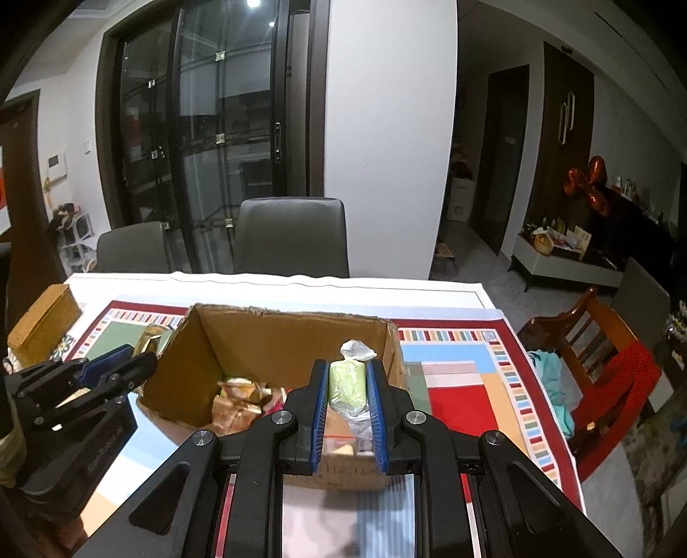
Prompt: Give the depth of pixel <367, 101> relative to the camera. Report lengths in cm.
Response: approx. 95 centimetres

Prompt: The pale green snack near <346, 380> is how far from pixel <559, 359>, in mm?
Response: approx. 748 millimetres

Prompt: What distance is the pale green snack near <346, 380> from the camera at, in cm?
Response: approx. 11 centimetres

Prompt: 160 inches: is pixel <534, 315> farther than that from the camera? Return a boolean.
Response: false

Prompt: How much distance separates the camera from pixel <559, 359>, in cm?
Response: approx. 55 centimetres

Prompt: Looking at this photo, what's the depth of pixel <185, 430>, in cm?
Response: approx. 16 centimetres

